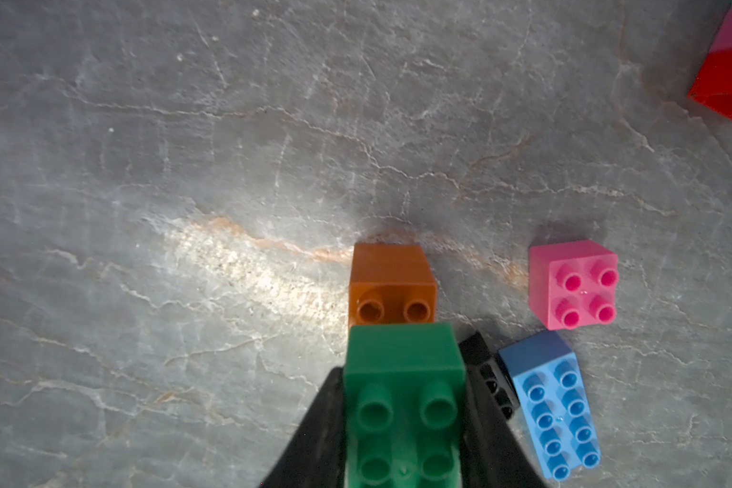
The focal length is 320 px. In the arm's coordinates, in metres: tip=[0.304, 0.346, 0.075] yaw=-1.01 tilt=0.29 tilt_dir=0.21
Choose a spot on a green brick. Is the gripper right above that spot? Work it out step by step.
Green brick: pixel (404, 374)
Spot straight below the gripper: (401, 389)
Gap right in the picture ≈ 0.000 m
Gap up in the picture ≈ 0.014 m
Picture right, in the arm's axes = (cos(yaw), sin(yaw)) = (cos(-1.01), sin(-1.01)) = (0.532, -0.847)
Picture up, in the arm's axes = (-sin(yaw), cos(yaw)) = (0.847, 0.532)
Move = gap right * picture right + gap up * picture up = 0.000 * (0.532, -0.847) + 0.014 * (0.847, 0.532) = (0.012, 0.007) m
Target = tip + move = (0.304, 0.346) + (0.012, 0.007) = (0.316, 0.353) m
Length of the move = sqrt(0.012^2 + 0.007^2) = 0.014 m
Lined up (within 0.02 m)? 0.014 < 0.02, so yes
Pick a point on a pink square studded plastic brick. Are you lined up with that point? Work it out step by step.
Pink square studded plastic brick: pixel (573, 269)
Spot straight below the gripper: (401, 389)
Gap right in the picture ≈ 0.080 m
Gap up in the picture ≈ 0.017 m
Picture right, in the arm's axes = (cos(yaw), sin(yaw)) = (cos(-1.01), sin(-1.01)) = (0.532, -0.847)
Picture up, in the arm's axes = (-sin(yaw), cos(yaw)) = (0.847, 0.532)
Move = gap right * picture right + gap up * picture up = 0.080 * (0.532, -0.847) + 0.017 * (0.847, 0.532) = (0.057, -0.059) m
Target = tip + move = (0.304, 0.346) + (0.057, -0.059) = (0.361, 0.287) m
Length of the move = sqrt(0.057^2 + (-0.059)^2) = 0.082 m
Lined up (within 0.02 m)? 0.082 >= 0.02, so no
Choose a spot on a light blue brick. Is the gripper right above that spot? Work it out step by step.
Light blue brick: pixel (541, 362)
Spot straight below the gripper: (401, 389)
Gap right in the picture ≈ 0.072 m
Gap up in the picture ≈ -0.029 m (measured parallel to the ground, though from here the point appears above the landing spot)
Picture right, in the arm's axes = (cos(yaw), sin(yaw)) = (cos(-1.01), sin(-1.01)) = (0.532, -0.847)
Picture up, in the arm's axes = (-sin(yaw), cos(yaw)) = (0.847, 0.532)
Move = gap right * picture right + gap up * picture up = 0.072 * (0.532, -0.847) + (-0.029) * (0.847, 0.532) = (0.014, -0.076) m
Target = tip + move = (0.304, 0.346) + (0.014, -0.076) = (0.318, 0.270) m
Length of the move = sqrt(0.014^2 + (-0.076)^2) = 0.077 m
Lined up (within 0.02 m)? 0.077 >= 0.02, so no
